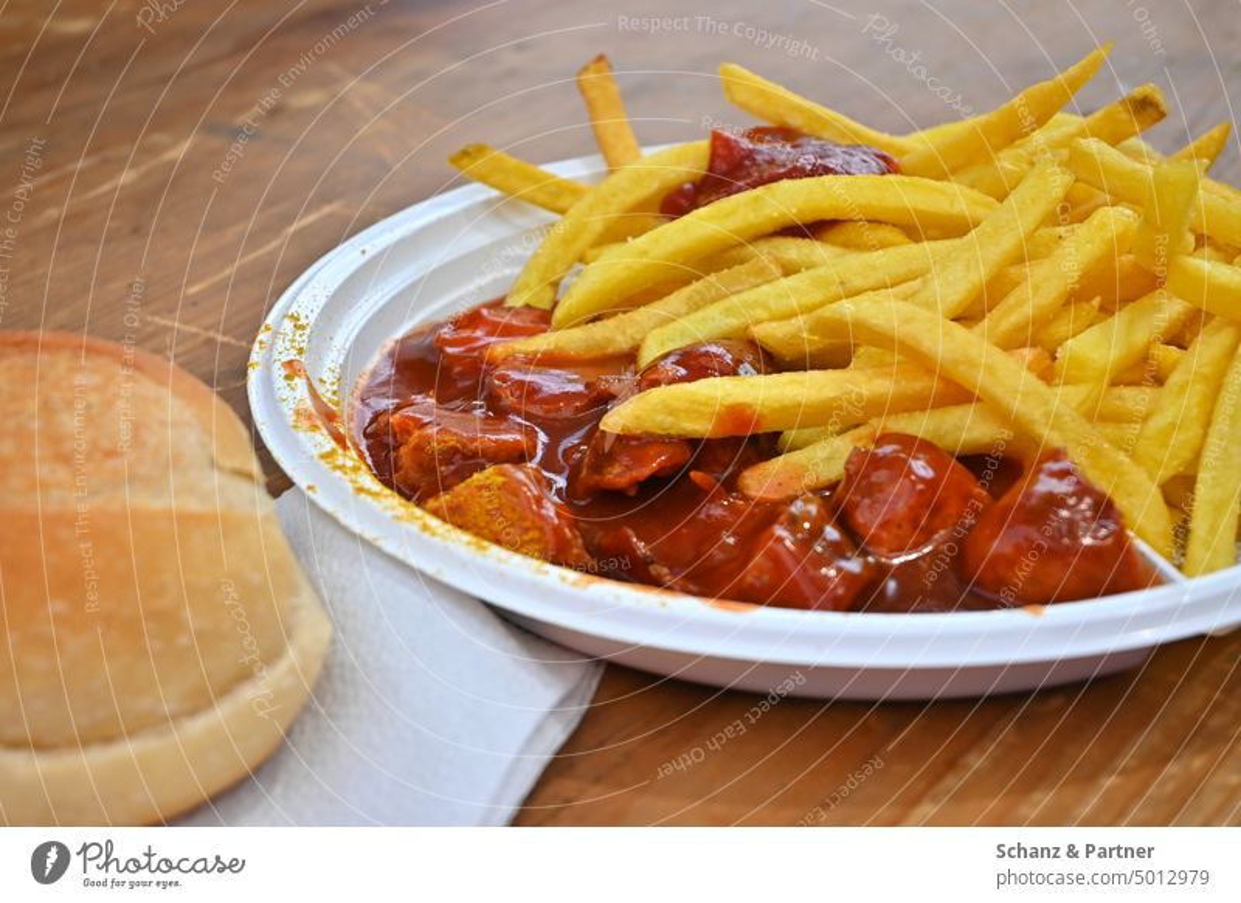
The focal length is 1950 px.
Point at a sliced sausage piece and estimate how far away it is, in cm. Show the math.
Pixel: (1052, 542)
Endpoints: (964, 546), (1128, 539)
Span in pixels = sqrt((1128 - 964)^2 + (546 - 539)^2) = 164 px
Real span ≈ 2.7 cm
Depth = focal length * real span / span in pixels = 1950 * 2.7 / 164 = 32.1 cm
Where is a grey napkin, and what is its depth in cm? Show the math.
Pixel: (410, 702)
Endpoints: (180, 823), (596, 683)
Span in pixels = sqrt((596 - 180)^2 + (823 - 683)^2) = 439 px
Real span ≈ 7.0 cm
Depth = focal length * real span / span in pixels = 1950 * 7.0 / 439 = 31.1 cm
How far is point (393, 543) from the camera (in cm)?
32.3
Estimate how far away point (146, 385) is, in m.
0.309
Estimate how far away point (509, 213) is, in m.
0.434
